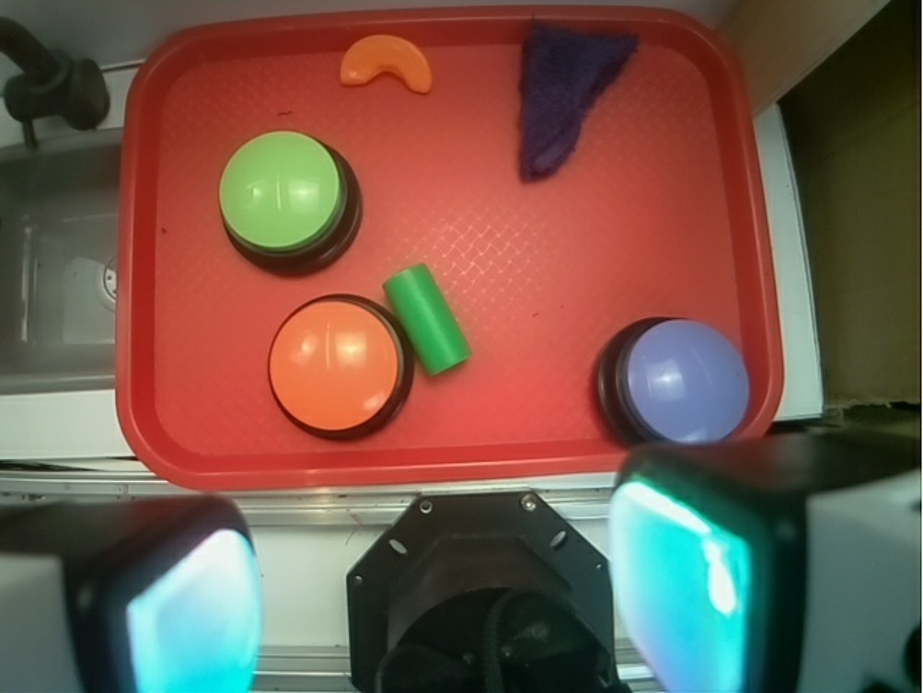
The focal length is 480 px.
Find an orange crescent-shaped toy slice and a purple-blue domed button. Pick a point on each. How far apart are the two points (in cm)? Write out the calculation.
Orange crescent-shaped toy slice: at (385, 62), depth ≈ 31.0 cm
Purple-blue domed button: at (678, 380), depth ≈ 25.9 cm
Offset in the image plane ≈ 26.8 cm
Depth offset = 31.0 − 25.9 = 5.1 cm
Distance = √(offset in the image plane² + depth offset²) = √(26.8² + 5.1²) = 27.3 cm
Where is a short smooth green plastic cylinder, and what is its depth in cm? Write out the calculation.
Position in the image: (430, 316)
Opposite edges: (402, 272), (452, 368)
Apparent span = √((452 − 402)² + (368 − 272)²) = 108 px
Actual span ≈ 6.2 cm
Distance = focal length × actual span / apparent span = 480 × 6.2 / 108 = 27.6 cm
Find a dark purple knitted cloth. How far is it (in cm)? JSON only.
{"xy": [564, 88], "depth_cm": 30.7}
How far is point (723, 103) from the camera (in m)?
0.313
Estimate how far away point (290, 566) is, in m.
0.290
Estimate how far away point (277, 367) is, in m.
0.264
